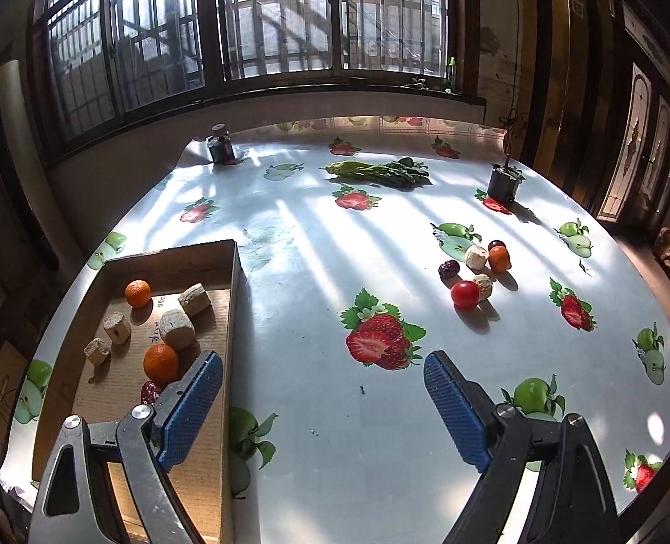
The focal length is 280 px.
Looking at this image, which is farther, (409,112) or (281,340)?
(409,112)

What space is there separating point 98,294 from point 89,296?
1.6 centimetres

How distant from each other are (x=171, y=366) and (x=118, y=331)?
9.5cm

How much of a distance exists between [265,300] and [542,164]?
1.508 metres

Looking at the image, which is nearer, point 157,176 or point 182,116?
point 182,116

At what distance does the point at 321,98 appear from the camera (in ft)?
3.595

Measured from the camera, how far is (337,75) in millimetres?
1123

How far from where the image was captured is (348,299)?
281 mm

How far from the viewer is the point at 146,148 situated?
3.676 feet

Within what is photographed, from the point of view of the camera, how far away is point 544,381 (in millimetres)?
196

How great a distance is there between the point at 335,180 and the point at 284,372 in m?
0.376

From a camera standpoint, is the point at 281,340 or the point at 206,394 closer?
the point at 206,394

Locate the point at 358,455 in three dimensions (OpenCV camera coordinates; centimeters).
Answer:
(1.9, 13.3, 16.9)

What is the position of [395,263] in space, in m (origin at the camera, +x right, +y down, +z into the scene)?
(0.071, -0.010, 0.321)

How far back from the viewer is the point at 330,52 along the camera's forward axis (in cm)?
105.7

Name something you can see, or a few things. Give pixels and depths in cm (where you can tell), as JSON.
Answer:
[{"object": "small jar", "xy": [221, 146], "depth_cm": 58.2}, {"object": "fruit-print cloth", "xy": [316, 252], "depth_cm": 33.9}, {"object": "date", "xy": [449, 268], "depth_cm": 29.3}, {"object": "shallow cardboard tray", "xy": [235, 297]}, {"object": "red tomato", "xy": [465, 293], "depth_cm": 25.6}, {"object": "dark pot", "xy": [503, 184], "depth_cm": 42.4}]

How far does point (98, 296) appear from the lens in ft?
0.849

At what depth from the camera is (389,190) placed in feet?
1.517
